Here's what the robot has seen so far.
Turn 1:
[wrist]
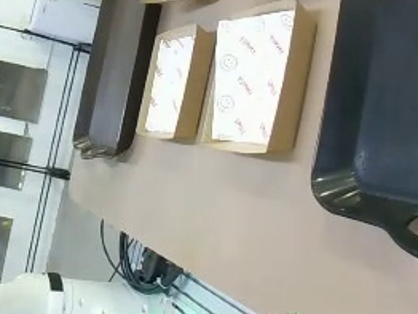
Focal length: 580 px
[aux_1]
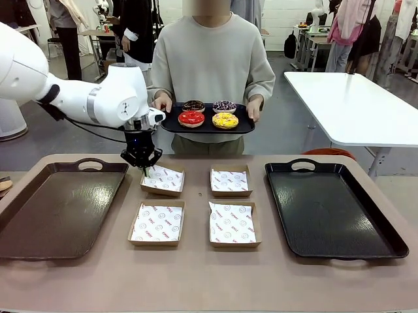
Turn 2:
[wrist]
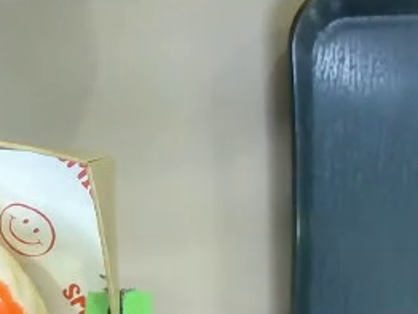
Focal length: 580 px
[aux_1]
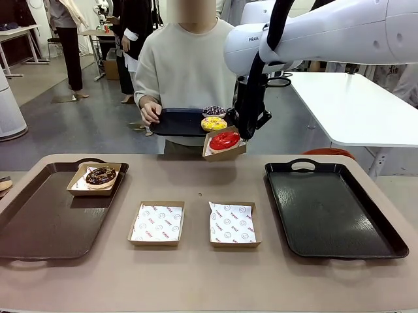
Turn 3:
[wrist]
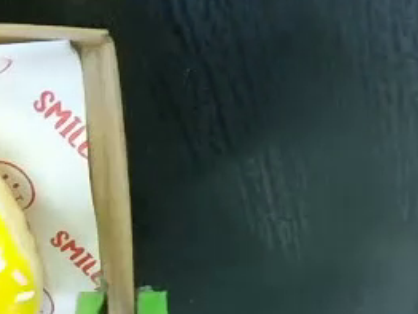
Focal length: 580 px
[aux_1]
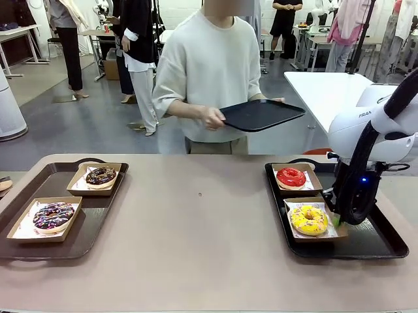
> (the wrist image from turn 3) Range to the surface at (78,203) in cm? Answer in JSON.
{"estimate_cm": 14.1}
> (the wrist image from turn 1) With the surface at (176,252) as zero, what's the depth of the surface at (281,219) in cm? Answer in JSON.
{"estimate_cm": -16.2}
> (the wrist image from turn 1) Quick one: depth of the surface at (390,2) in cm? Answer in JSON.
{"estimate_cm": 43.1}
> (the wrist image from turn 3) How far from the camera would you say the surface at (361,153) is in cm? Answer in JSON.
{"estimate_cm": 17.0}
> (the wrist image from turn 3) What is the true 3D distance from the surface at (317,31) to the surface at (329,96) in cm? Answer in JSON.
{"estimate_cm": 1.9}
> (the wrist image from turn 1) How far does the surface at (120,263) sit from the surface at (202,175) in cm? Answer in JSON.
{"estimate_cm": 50.8}
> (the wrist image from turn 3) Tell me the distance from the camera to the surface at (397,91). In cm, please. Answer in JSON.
{"estimate_cm": 16.2}
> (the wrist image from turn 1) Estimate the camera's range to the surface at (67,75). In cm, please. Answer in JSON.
{"estimate_cm": 406.8}
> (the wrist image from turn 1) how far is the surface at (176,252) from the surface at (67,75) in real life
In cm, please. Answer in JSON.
{"estimate_cm": 360.1}
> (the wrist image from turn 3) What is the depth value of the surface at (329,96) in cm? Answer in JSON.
{"estimate_cm": 16.1}
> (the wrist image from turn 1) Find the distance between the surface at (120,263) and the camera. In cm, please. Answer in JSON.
{"estimate_cm": 110.3}
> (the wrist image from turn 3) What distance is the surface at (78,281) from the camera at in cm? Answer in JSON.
{"estimate_cm": 15.1}
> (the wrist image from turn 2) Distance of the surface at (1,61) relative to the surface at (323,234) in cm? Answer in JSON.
{"estimate_cm": 20.4}
